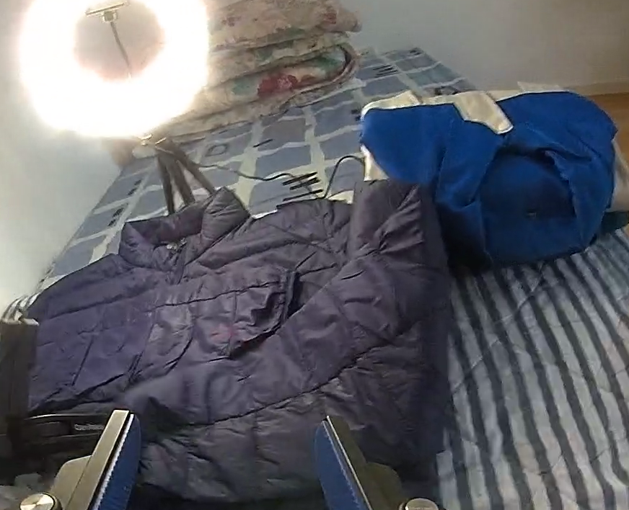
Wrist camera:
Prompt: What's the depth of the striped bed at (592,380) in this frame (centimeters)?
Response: About 31.3 centimetres from the camera.

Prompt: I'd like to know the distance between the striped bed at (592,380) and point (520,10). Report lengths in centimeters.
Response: 169.3 centimetres or so.

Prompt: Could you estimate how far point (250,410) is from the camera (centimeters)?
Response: It's roughly 34.7 centimetres from the lens.

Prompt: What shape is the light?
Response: The light is ring-shaped.

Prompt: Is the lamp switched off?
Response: No, it's glowing brightly.

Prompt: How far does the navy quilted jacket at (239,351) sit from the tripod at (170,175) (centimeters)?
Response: Estimated: 37.9 centimetres.

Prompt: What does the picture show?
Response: A dark quilted jacket is spread out in front of a gripper, with a bright blue garment, a lit lamp on a stand and folded floral bedding behind it.

